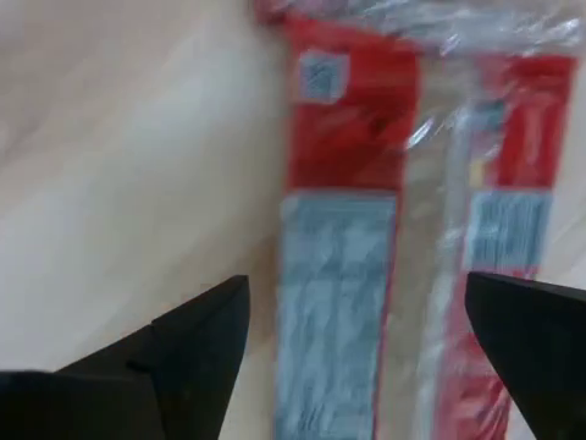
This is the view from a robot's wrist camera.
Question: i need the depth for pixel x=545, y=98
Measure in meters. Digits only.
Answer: 0.137

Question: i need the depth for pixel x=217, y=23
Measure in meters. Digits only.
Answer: 0.127

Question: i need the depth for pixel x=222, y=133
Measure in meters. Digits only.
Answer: 0.133

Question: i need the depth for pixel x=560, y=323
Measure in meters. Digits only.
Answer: 0.069

